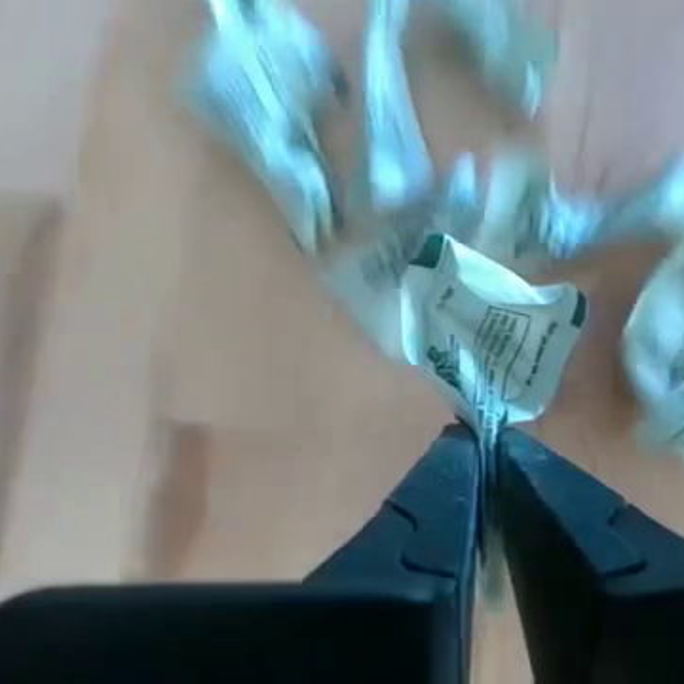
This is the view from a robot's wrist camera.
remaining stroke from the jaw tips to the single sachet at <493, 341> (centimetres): 1
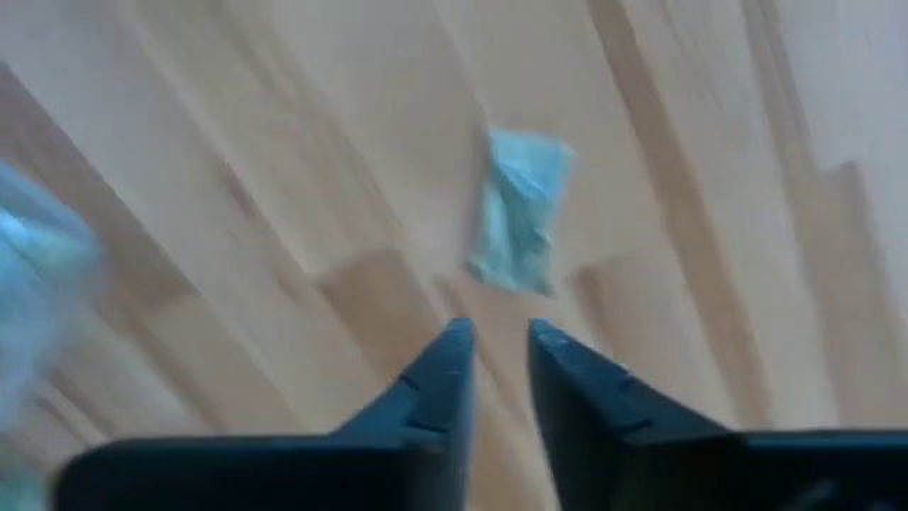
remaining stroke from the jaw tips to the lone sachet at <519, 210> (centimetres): 7
